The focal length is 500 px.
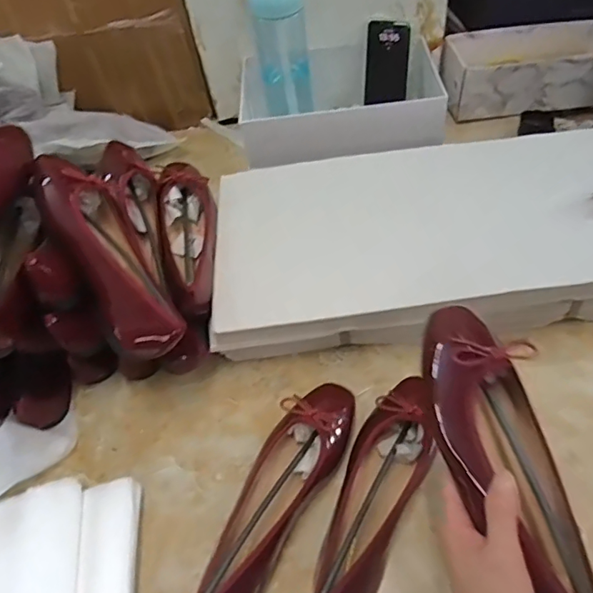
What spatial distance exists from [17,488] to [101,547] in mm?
137

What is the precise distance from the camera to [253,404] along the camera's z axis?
56.3 cm

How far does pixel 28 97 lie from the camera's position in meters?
0.78

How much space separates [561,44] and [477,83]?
239mm

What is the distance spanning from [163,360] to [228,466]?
0.14m

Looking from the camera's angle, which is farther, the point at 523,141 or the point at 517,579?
the point at 523,141

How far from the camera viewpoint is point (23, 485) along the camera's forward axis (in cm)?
53.4

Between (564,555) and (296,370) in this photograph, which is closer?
(564,555)

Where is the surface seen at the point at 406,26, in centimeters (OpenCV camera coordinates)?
(17.1, -42.1, 77.6)

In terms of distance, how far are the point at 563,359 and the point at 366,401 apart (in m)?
0.23

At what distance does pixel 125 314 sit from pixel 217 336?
0.11 meters

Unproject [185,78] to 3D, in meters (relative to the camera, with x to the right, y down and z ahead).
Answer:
(-0.189, -0.371, 0.868)

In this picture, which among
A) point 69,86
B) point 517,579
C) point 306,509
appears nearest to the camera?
point 517,579

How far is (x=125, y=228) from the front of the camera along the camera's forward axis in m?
0.55

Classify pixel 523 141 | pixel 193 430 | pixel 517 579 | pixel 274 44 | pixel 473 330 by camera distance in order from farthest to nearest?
pixel 274 44 > pixel 523 141 > pixel 193 430 > pixel 473 330 > pixel 517 579

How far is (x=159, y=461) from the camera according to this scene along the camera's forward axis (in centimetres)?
53.1

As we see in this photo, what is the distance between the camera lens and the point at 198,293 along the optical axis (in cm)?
55.1

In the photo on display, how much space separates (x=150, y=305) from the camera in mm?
473

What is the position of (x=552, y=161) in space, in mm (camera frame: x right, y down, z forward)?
(334, -175, 637)

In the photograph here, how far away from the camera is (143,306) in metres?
0.47

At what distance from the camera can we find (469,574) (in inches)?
12.50

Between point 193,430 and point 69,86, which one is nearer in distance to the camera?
point 193,430

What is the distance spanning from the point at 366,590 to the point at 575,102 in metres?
0.81
